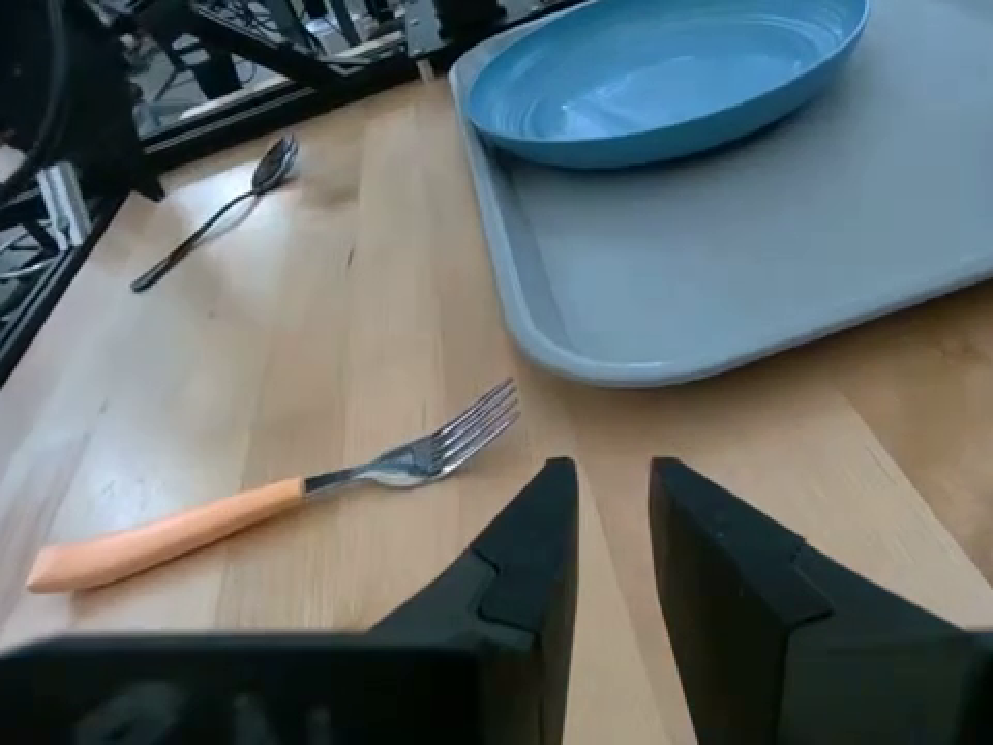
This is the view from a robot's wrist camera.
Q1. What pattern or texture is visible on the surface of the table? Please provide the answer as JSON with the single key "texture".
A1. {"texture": "wood grain"}

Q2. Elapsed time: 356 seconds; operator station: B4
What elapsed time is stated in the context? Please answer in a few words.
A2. 356 seconds

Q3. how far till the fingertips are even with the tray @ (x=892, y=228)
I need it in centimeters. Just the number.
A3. 19.9

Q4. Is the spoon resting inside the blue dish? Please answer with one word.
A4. No

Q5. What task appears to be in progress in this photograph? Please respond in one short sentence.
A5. The gripper appears to be arranging tableware on or around a tray.

